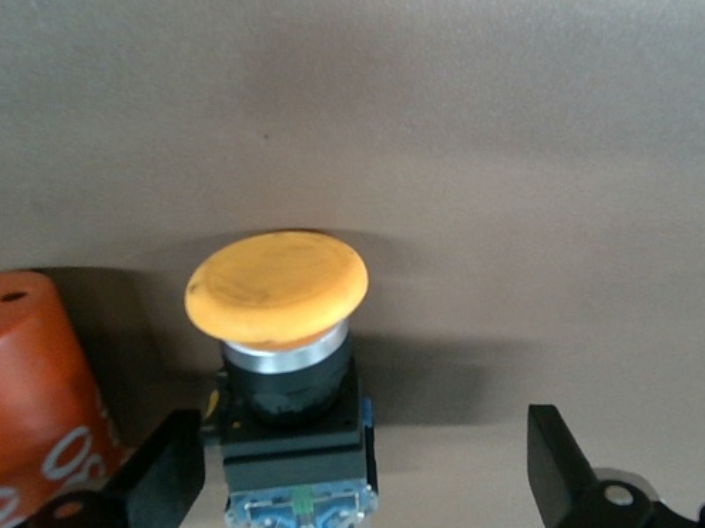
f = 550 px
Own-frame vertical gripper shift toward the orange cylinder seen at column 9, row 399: Up
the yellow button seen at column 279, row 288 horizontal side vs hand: Left
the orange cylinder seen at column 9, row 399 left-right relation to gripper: Left
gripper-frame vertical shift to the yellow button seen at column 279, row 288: Up by 5 centimeters
